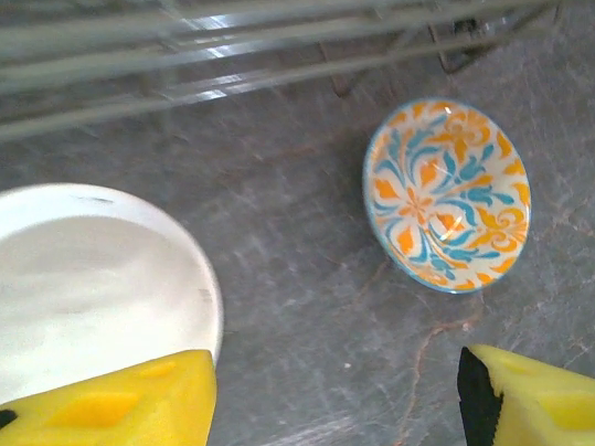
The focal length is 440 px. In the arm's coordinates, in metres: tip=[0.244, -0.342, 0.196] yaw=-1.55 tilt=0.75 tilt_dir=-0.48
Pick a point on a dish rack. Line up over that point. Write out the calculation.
Dish rack: at (104, 32)
Where the gripper would land: (215, 323)
Offset right in the image: about -0.053 m
Offset up in the image: about 0.084 m
Image right, in the arm's axes = (cos(yaw), sin(yaw)) = (cos(-1.55), sin(-1.55)) = (0.021, -1.000)
Image up, in the arm's axes = (-sin(yaw), cos(yaw)) = (1.000, 0.021)
Move = offset right * image right + offset up * image up = -0.053 * (0.021, -1.000) + 0.084 * (1.000, 0.021) = (0.083, 0.055) m
Target = tip + move = (0.244, -0.342) + (0.083, 0.055) = (0.327, -0.287) m
Length of the move = sqrt(0.083^2 + 0.055^2) = 0.100 m
Lined up already (within 0.02 m)? 0.100 >= 0.02, so no
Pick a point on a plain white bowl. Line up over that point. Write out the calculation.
Plain white bowl: at (98, 286)
Where the gripper would land: (215, 323)
Offset right in the image: about -0.061 m
Offset up in the image: about 0.021 m
Image right, in the arm's axes = (cos(yaw), sin(yaw)) = (cos(-1.55), sin(-1.55)) = (0.021, -1.000)
Image up, in the arm's axes = (-sin(yaw), cos(yaw)) = (1.000, 0.021)
Move = offset right * image right + offset up * image up = -0.061 * (0.021, -1.000) + 0.021 * (1.000, 0.021) = (0.020, 0.061) m
Target = tip + move = (0.244, -0.342) + (0.020, 0.061) = (0.264, -0.281) m
Length of the move = sqrt(0.020^2 + 0.061^2) = 0.064 m
Lined up already (within 0.02 m)? 0.064 >= 0.02, so no
